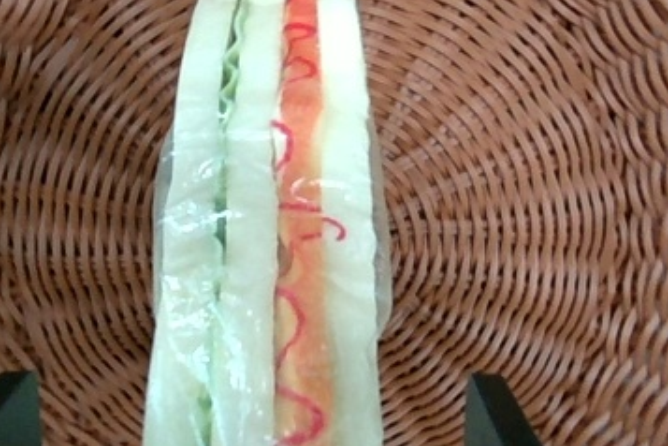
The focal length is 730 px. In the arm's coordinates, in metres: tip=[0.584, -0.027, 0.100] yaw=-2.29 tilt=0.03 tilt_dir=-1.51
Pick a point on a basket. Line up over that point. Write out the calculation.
Basket: pixel (595, 118)
Where the gripper would land: (258, 384)
Gap right in the picture: about 0.112 m
Gap up in the picture: about 0.049 m
Picture right, in the arm's axes = (cos(yaw), sin(yaw)) = (cos(-2.29), sin(-2.29)) = (-0.659, -0.752)
Picture up, in the arm's axes = (-sin(yaw), cos(yaw)) = (0.752, -0.659)
Move = gap right * picture right + gap up * picture up = 0.112 * (-0.659, -0.752) + 0.049 * (0.752, -0.659) = (-0.037, -0.117) m
Goal = tip + move = (0.584, -0.027) + (-0.037, -0.117) = (0.547, -0.144) m
Distance to move = sqrt((-0.037)^2 + (-0.117)^2) = 0.123 m
Lined up before the move (within 0.02 m)? 0.123 >= 0.02, so no
